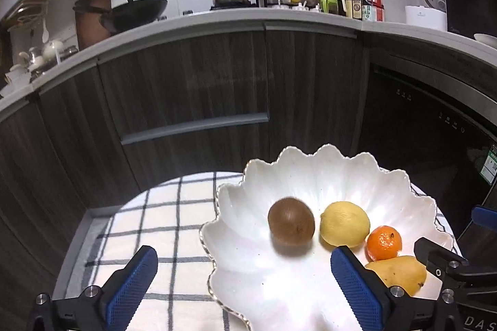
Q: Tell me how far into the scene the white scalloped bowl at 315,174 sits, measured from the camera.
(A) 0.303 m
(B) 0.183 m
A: A
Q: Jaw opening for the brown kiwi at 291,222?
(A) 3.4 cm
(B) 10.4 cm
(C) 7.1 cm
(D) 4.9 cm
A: D
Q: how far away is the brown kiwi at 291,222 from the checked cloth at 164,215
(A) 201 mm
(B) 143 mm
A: A
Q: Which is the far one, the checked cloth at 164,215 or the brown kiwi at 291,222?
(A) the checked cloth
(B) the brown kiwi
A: A
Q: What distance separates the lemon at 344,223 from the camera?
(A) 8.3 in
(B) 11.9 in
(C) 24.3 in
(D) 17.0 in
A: A
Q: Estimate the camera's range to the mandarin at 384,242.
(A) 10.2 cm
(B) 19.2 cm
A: B
